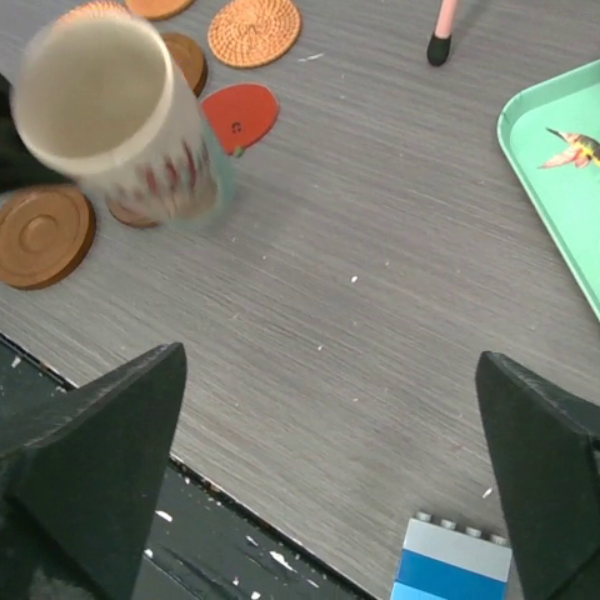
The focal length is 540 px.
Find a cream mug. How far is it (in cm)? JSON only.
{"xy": [110, 124], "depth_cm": 35.1}
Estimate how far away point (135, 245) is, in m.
0.487
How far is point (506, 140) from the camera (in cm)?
44.2
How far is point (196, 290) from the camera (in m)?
0.459
